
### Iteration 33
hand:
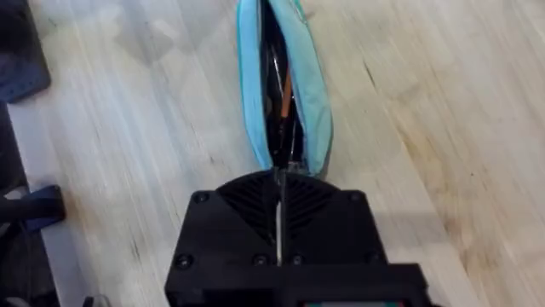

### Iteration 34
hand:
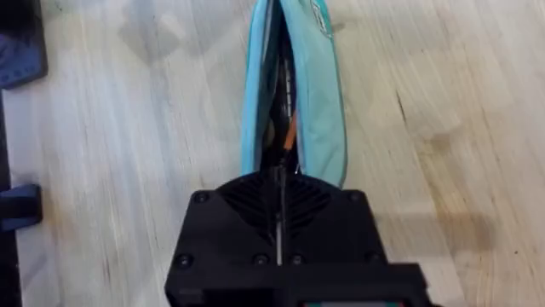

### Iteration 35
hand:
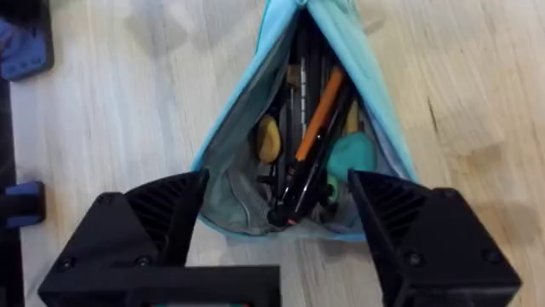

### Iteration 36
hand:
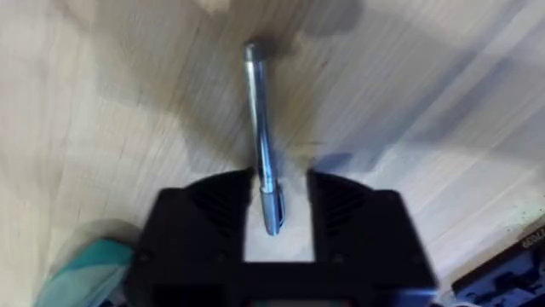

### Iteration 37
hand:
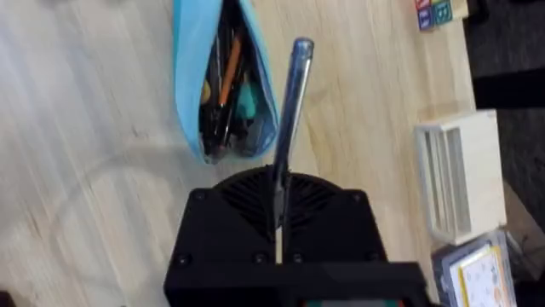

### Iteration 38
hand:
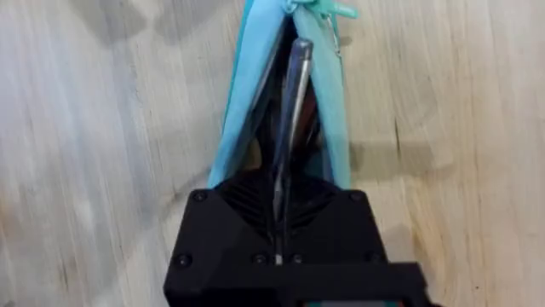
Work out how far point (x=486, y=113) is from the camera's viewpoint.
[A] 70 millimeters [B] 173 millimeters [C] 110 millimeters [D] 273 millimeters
[D] 273 millimeters
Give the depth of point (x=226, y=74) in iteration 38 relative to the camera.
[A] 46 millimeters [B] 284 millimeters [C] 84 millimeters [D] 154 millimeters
[B] 284 millimeters
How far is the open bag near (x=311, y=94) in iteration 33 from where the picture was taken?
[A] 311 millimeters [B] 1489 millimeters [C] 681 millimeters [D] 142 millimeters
[A] 311 millimeters
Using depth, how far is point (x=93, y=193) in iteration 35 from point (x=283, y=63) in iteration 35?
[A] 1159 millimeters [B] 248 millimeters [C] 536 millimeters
[B] 248 millimeters
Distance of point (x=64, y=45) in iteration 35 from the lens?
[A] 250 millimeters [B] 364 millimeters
[B] 364 millimeters
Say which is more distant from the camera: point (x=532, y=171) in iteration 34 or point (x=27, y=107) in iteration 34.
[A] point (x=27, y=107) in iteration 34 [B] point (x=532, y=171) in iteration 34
[A] point (x=27, y=107) in iteration 34
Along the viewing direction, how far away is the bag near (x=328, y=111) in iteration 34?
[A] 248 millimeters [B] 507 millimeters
[A] 248 millimeters
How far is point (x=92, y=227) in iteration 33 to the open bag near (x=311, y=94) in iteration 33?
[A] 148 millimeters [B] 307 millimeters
[B] 307 millimeters
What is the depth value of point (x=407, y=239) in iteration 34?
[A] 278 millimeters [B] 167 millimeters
[A] 278 millimeters
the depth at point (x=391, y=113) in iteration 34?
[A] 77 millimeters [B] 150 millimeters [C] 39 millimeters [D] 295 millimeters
[D] 295 millimeters
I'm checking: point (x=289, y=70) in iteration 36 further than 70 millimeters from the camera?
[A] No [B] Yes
[B] Yes
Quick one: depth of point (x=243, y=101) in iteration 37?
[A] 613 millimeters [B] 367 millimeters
[B] 367 millimeters
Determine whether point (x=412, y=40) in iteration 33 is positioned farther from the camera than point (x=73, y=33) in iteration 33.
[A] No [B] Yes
[A] No
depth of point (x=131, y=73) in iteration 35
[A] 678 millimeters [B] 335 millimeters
[B] 335 millimeters
